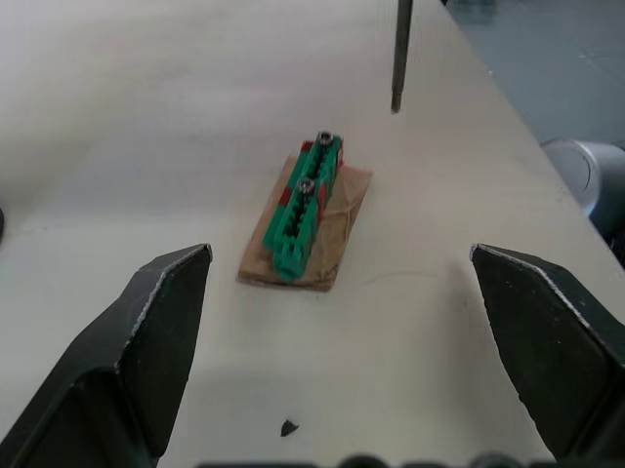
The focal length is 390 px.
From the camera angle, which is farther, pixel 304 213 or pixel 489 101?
pixel 489 101

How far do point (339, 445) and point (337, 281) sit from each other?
1.54 inches

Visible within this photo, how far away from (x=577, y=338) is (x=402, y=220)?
5.7 cm

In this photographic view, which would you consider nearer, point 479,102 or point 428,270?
point 428,270

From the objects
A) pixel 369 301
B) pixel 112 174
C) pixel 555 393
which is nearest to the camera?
pixel 555 393

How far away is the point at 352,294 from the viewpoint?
0.329ft

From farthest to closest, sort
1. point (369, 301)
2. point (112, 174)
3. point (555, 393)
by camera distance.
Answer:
point (112, 174) → point (369, 301) → point (555, 393)

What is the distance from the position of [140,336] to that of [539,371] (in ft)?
0.238

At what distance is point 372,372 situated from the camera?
8.7cm

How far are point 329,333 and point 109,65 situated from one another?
0.163 meters

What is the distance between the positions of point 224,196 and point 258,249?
0.082ft

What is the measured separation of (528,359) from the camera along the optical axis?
2.96 inches

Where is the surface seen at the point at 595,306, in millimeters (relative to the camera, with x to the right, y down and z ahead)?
(49, 13, 65)

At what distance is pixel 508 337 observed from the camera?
8.3 cm

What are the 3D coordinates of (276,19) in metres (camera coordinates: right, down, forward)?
(-0.016, -0.107, 0.198)

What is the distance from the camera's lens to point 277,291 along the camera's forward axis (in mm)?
102

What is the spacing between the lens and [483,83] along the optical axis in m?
0.154

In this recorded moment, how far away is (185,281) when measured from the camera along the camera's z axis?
0.087 metres

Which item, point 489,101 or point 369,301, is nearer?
point 369,301

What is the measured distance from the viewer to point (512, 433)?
77mm

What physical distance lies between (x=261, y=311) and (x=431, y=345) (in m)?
0.042

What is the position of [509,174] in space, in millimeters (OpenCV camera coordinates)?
(65, -18, 124)

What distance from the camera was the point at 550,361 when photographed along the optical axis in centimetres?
6.9
